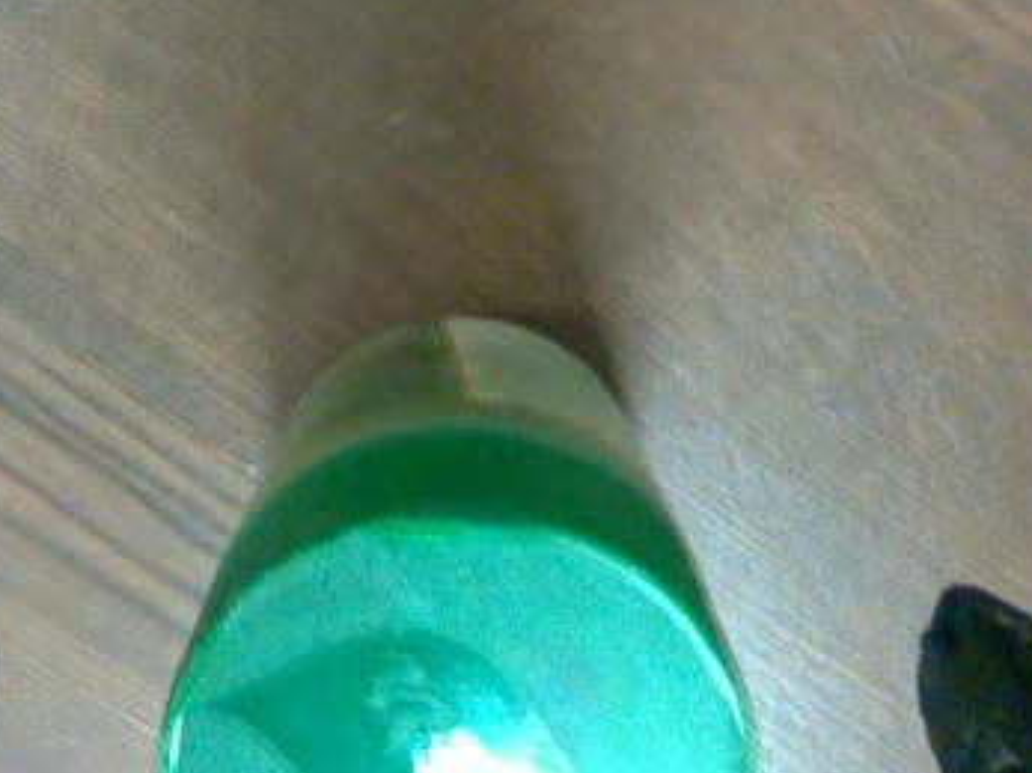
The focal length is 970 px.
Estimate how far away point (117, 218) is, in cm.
17.6
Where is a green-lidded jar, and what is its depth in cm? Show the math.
Location: (459, 661)
Edges: (221, 569), (691, 569)
Size in pixels = 691 - 221 = 470 px
Physical size ≈ 5.4 cm
Distance from the camera = focal length × physical size / size in pixels = 970 × 5.4 / 470 = 11.1 cm
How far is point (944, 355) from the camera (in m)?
0.181
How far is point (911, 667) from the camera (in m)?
0.194
